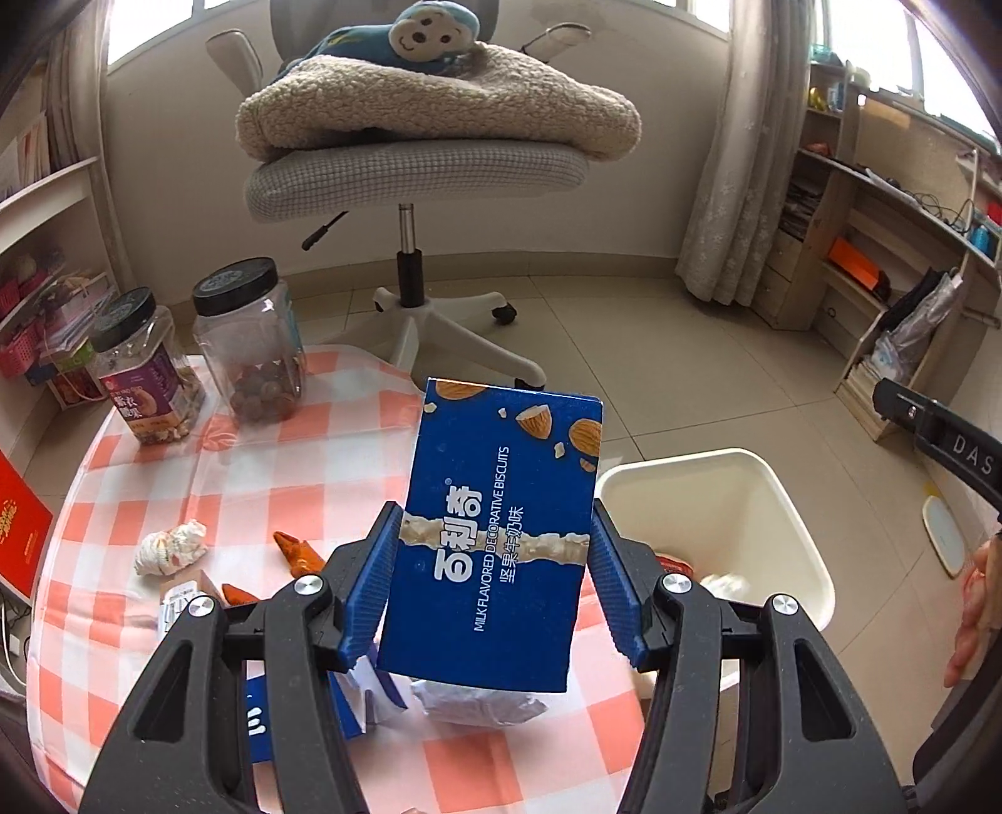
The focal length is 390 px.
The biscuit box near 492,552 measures 2.0in across.
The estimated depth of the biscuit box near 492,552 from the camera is 3.9in.
